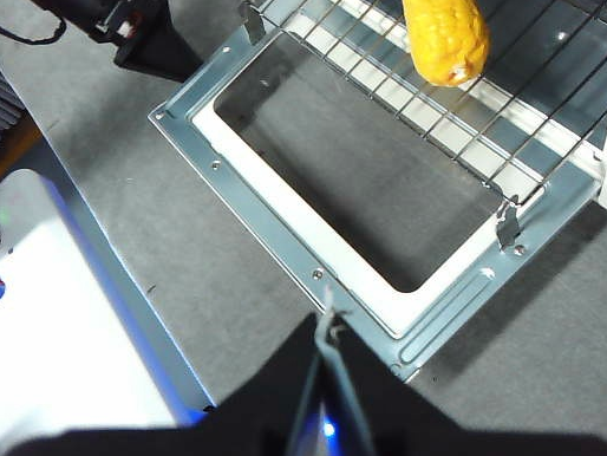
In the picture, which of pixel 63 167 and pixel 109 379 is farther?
pixel 63 167

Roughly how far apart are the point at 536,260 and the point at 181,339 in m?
0.254

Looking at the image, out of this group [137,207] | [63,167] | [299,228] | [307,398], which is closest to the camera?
[307,398]

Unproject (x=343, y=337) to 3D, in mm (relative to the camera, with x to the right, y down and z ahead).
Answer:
(8, 23, 112)

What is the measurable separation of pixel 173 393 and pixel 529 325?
0.811 ft

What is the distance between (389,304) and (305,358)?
211 millimetres

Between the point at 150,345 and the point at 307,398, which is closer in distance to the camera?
the point at 307,398

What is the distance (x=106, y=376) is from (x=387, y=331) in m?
0.229

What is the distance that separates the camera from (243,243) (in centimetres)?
40.7

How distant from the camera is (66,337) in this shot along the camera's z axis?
1.418ft

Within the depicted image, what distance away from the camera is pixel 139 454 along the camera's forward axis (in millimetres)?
55

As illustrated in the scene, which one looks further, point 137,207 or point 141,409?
point 137,207

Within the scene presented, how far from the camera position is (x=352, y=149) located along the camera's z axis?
39.8 cm

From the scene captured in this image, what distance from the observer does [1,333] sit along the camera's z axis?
456mm

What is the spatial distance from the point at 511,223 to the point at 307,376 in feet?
0.731

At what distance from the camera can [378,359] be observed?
10.3 centimetres

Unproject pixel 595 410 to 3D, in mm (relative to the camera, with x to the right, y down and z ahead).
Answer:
(162, 101, 291)

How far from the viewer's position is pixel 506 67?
37.0 centimetres

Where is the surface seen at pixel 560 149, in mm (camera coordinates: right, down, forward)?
(145, -44, 295)

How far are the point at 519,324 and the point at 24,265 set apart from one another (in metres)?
0.402

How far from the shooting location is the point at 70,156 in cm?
50.0

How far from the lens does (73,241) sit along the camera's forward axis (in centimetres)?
46.5

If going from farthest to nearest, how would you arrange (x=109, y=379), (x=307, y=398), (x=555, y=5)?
1. (x=109, y=379)
2. (x=555, y=5)
3. (x=307, y=398)
